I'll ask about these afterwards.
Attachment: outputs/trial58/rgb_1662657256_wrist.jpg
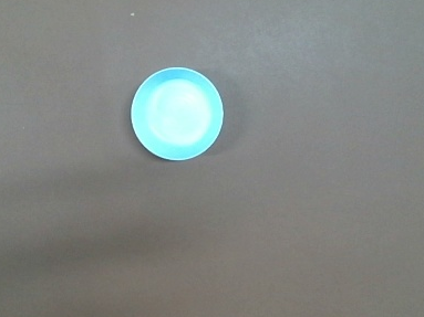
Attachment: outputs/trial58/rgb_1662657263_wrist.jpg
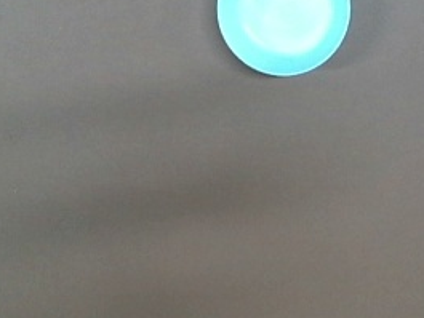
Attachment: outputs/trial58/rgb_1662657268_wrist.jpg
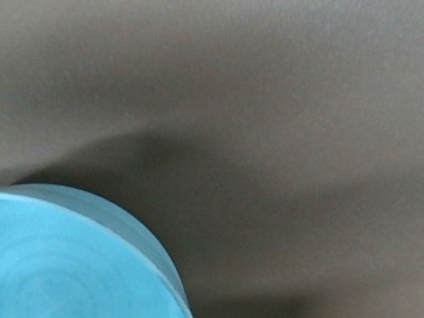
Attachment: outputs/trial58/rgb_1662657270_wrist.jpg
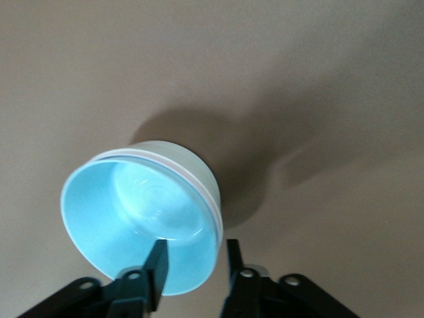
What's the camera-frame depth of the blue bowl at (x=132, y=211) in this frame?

approx. 20.8 centimeters

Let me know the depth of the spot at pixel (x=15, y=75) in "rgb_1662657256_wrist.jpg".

approx. 59.3 centimeters

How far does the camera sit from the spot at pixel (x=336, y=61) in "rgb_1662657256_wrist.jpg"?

approx. 60.3 centimeters

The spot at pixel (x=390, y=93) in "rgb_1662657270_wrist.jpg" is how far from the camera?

approx. 15.2 centimeters

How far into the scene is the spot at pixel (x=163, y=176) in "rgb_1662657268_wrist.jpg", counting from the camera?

approx. 19.0 centimeters

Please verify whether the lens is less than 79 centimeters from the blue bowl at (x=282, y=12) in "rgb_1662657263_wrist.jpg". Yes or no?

yes

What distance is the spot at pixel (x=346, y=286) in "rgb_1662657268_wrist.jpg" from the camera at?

approx. 19.6 centimeters

